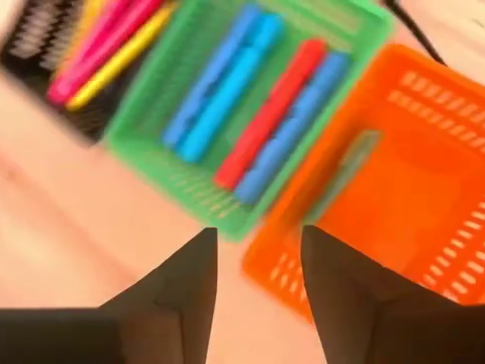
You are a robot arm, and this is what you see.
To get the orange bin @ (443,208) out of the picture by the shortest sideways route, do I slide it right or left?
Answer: right
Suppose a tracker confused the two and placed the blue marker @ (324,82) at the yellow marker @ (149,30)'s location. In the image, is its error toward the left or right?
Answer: left
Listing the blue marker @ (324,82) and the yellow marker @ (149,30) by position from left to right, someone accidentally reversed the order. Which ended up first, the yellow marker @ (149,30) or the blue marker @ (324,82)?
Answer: the blue marker
